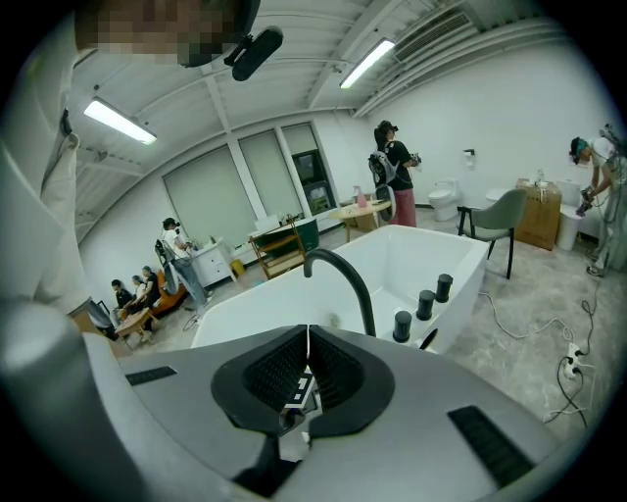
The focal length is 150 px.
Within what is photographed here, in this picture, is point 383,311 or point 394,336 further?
point 383,311

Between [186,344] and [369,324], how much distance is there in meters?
2.25

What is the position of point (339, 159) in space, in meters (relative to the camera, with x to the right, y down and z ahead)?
(0.606, -2.036, 2.930)

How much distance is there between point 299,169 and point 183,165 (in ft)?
7.80

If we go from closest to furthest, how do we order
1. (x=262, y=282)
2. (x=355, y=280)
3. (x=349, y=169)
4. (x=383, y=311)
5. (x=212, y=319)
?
(x=355, y=280) → (x=212, y=319) → (x=383, y=311) → (x=262, y=282) → (x=349, y=169)

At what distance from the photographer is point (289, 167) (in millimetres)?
2712

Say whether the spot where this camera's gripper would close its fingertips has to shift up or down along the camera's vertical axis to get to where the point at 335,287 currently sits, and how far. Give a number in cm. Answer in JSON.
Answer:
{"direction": "down", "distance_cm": 19.2}

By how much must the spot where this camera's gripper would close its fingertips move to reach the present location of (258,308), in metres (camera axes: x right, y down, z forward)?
(-0.322, 0.293, 0.741)

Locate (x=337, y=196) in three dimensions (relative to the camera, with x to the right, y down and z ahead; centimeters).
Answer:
(56.8, -122.6, 315.3)

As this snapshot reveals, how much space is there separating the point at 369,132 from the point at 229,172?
11.000ft

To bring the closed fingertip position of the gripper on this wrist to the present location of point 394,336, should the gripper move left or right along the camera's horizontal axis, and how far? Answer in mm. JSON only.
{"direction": "right", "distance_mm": 227}

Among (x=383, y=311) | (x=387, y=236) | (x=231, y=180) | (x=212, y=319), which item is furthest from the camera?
(x=231, y=180)

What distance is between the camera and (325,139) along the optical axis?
8.982 ft

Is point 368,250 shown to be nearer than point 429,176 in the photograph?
Yes

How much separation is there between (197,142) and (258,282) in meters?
2.73

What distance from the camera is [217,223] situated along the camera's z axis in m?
2.67

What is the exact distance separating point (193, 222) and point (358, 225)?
3316mm

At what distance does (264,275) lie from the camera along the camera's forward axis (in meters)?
2.39

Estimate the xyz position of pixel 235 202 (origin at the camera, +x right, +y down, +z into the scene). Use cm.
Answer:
(-151.3, -98.0, 267.8)

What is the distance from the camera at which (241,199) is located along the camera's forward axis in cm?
269.8

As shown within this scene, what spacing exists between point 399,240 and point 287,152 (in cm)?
273.0

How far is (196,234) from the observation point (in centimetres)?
257.5

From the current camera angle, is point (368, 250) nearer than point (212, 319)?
No

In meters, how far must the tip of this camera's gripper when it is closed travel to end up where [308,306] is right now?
0.88

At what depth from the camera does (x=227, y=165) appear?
2.43 m

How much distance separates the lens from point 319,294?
95.3cm

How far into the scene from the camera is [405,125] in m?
2.17
